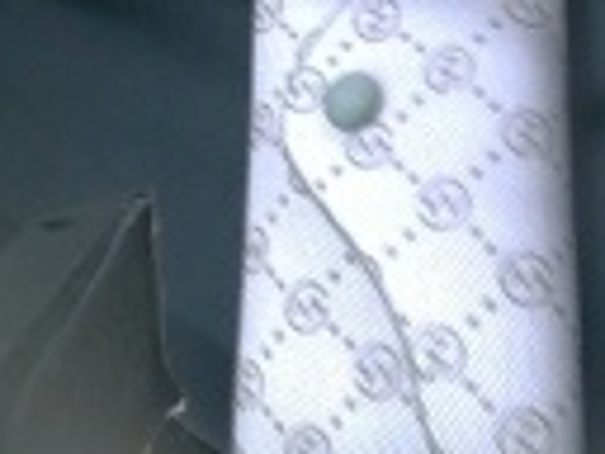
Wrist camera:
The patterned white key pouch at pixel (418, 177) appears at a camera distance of 168 mm.
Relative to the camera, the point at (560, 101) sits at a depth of 169 mm.
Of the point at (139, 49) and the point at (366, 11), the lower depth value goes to the point at (366, 11).
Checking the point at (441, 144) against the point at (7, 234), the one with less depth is the point at (441, 144).
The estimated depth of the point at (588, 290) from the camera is 175 mm.
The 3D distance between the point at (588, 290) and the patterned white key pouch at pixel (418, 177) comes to 37 mm.
